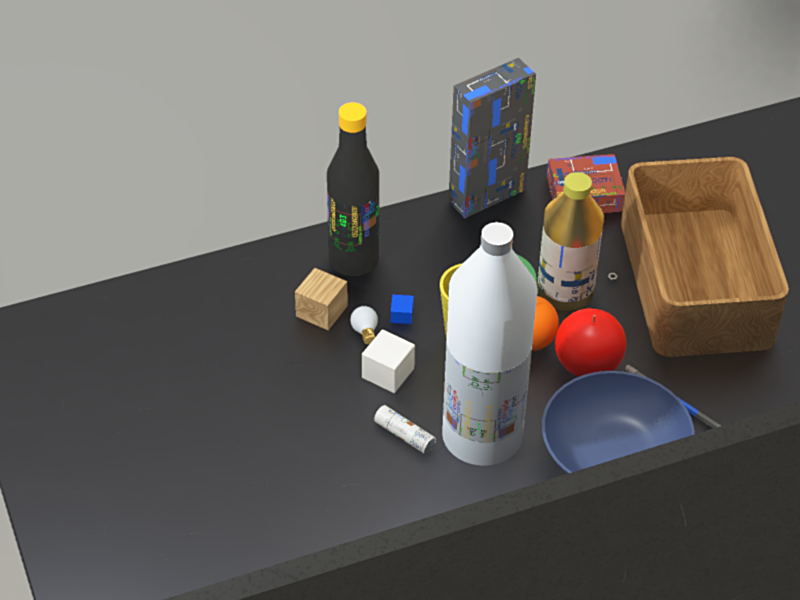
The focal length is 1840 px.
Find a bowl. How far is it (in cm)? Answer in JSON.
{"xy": [610, 419], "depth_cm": 201.8}
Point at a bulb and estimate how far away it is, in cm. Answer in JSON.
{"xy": [365, 323], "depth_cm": 208.1}
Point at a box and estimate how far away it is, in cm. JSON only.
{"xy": [491, 136], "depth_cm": 215.5}
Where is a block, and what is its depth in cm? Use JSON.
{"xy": [401, 309], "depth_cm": 210.3}
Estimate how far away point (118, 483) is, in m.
1.956
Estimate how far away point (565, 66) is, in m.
3.357
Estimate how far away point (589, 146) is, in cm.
321.4
